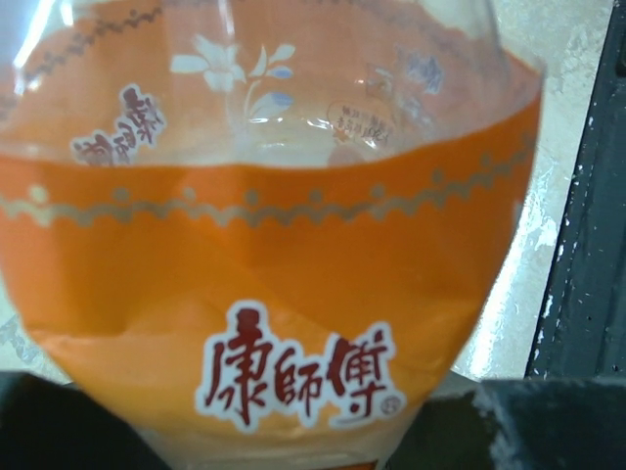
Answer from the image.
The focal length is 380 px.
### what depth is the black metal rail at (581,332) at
27 cm

